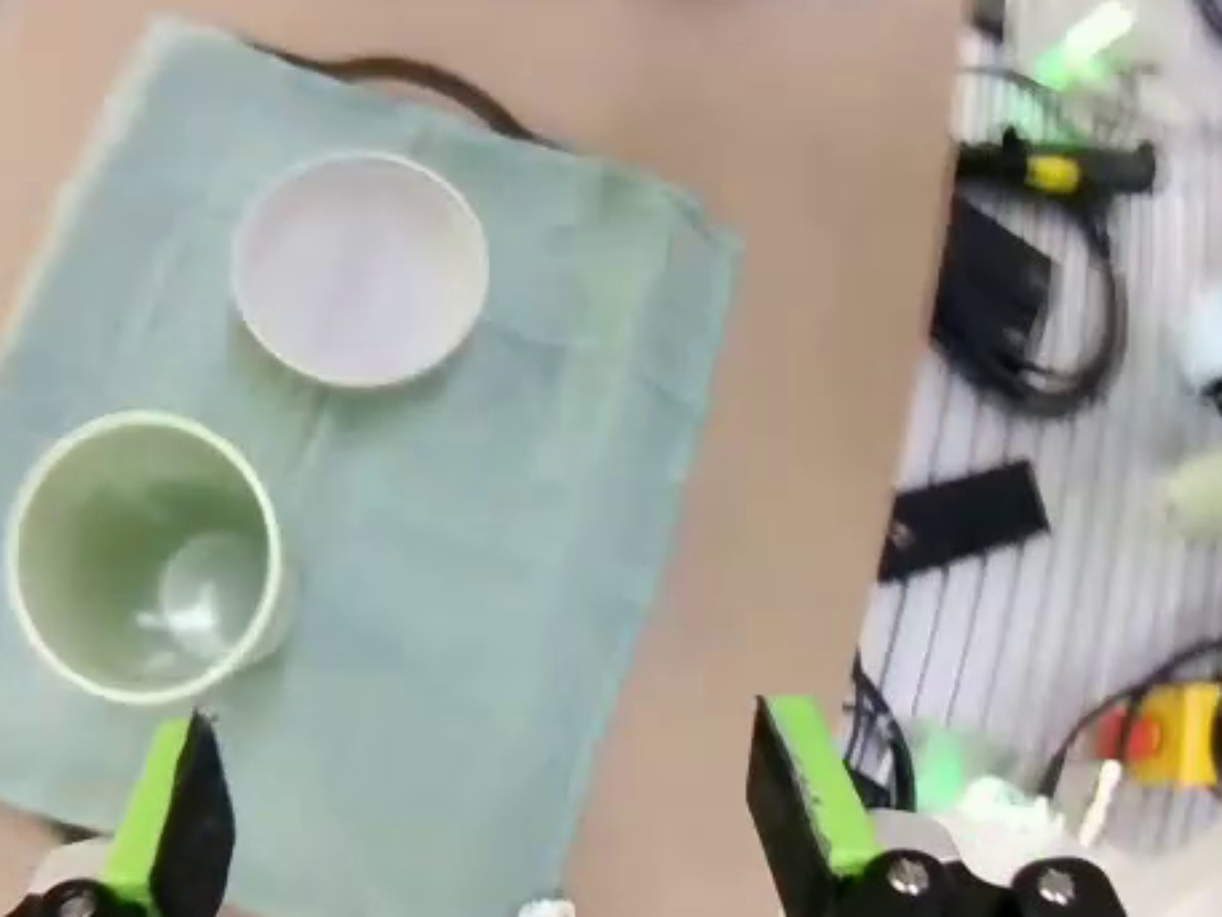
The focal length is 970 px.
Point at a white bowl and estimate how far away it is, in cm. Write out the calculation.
Location: (356, 263)
Edge pixels: (233, 270), (487, 270)
Apparent size = 487 - 233 = 254 px
True size ≈ 11.9 cm
Depth = focal length · true size / apparent size = 970 · 11.9 / 254 = 45.4 cm
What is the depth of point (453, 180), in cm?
48.7
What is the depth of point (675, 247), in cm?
49.5
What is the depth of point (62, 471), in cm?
28.3
